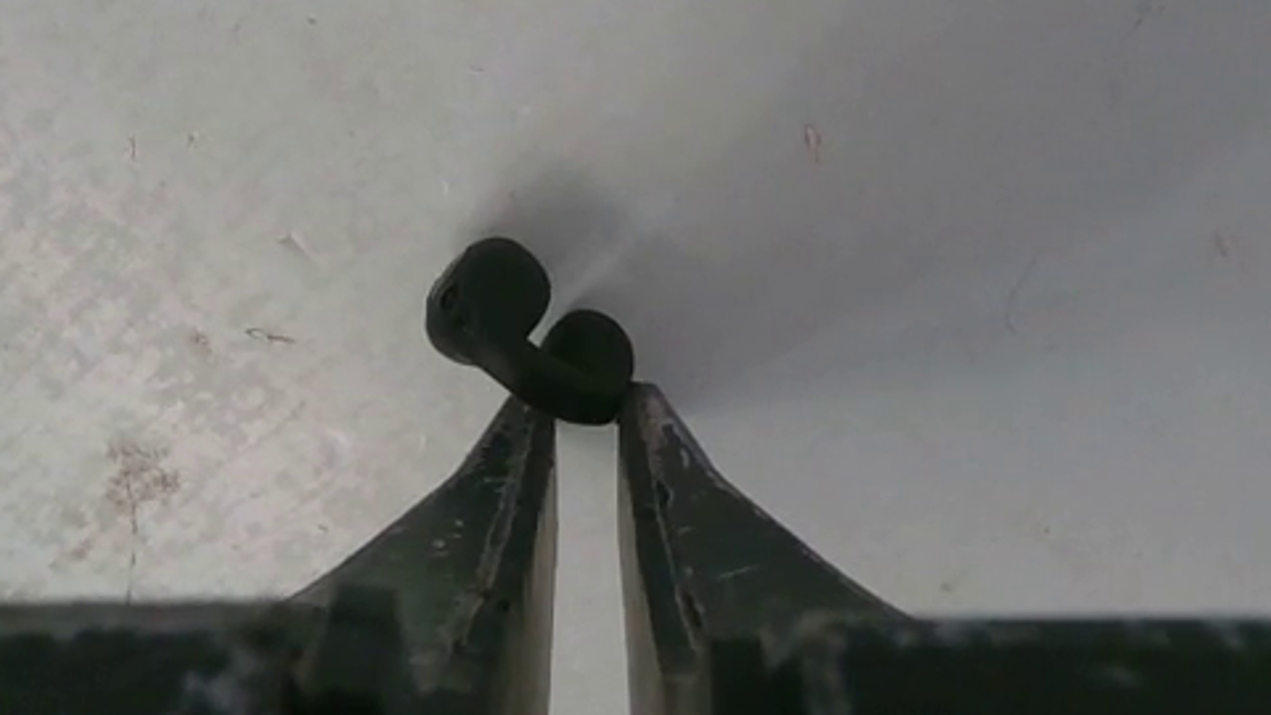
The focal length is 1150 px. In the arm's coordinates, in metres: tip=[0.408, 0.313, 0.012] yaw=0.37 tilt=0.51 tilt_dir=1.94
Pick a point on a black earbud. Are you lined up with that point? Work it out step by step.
Black earbud: pixel (567, 374)
Going straight down, the gripper lands at: (583, 406)
Gap right in the image ~ -0.002 m
Gap up in the image ~ 0.007 m
Image right, in the arm's axes = (cos(yaw), sin(yaw)) = (cos(0.37), sin(0.37)) = (0.932, 0.362)
Image up, in the arm's axes = (-sin(yaw), cos(yaw)) = (-0.362, 0.932)
Move = gap right * image right + gap up * image up = -0.002 * (0.932, 0.362) + 0.007 * (-0.362, 0.932) = (-0.004, 0.006) m
Target = tip + move = (0.408, 0.313) + (-0.004, 0.006) = (0.404, 0.319) m
Distance to move = sqrt((-0.004)**2 + 0.006**2) = 0.007 m
Lined up (within 0.02 m)? 0.007 < 0.02, so yes
